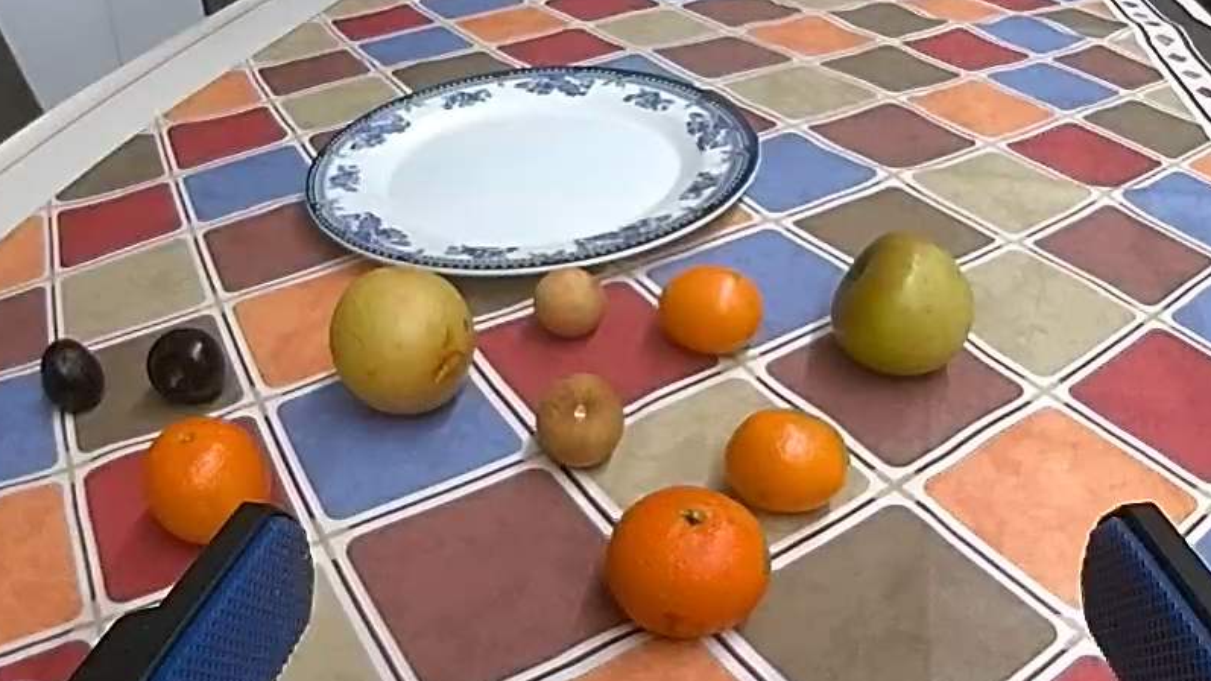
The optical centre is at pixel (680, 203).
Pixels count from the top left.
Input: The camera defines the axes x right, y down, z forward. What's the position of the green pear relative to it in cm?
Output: (6.5, 2.2, 30.1)
